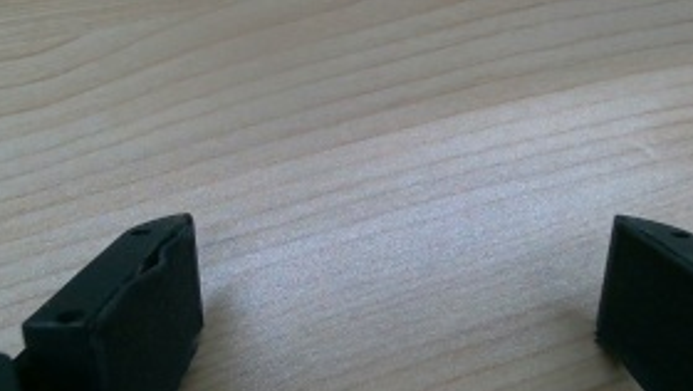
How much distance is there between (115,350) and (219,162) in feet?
0.213

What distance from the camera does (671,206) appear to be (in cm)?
11.6

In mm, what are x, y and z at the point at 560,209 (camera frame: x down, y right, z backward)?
(3, 46, -116)

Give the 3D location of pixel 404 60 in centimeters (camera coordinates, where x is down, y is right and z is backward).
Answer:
(-3.4, 1.5, -13.8)

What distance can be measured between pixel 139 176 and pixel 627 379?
0.108 m

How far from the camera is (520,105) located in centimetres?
13.1

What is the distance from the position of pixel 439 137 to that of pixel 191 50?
0.222 feet

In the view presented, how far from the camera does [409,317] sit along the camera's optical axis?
10.4cm

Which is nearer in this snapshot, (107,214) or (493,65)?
(107,214)

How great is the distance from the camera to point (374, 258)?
0.110m

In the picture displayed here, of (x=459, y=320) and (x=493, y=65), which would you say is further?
(x=493, y=65)

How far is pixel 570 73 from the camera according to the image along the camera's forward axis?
0.136 meters

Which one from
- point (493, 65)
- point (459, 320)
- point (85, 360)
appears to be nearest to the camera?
point (85, 360)

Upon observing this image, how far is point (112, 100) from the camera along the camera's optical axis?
0.433 feet

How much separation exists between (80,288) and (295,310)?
46mm

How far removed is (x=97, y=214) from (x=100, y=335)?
62 mm

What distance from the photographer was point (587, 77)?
0.135m

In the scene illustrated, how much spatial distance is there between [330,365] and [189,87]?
0.252ft

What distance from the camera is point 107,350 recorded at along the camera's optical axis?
62mm

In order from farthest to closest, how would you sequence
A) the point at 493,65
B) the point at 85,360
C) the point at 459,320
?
the point at 493,65 > the point at 459,320 > the point at 85,360

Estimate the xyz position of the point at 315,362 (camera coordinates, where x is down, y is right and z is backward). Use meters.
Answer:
(0.031, -0.006, -0.099)

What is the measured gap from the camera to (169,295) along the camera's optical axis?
78mm

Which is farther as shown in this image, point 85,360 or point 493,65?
point 493,65
